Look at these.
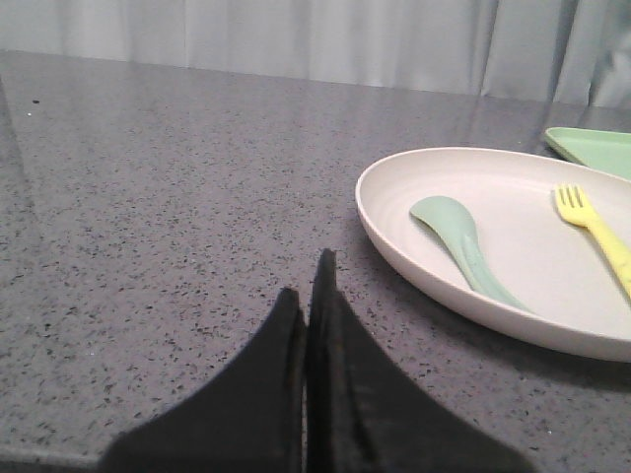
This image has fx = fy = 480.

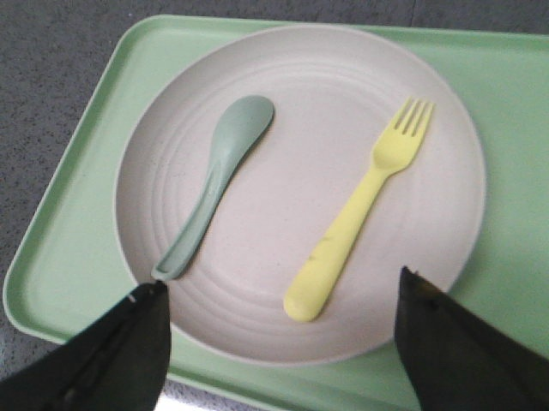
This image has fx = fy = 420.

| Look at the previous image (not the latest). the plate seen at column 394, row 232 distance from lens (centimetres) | 31.2 |
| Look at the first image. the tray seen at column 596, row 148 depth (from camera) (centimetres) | 52.0 |
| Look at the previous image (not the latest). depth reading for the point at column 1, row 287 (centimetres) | 23.4 |
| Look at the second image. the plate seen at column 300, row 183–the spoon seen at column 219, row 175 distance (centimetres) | 5.5 |
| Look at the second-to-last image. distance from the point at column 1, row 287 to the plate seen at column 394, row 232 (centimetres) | 21.8 |
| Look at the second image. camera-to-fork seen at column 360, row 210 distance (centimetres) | 25.9 |
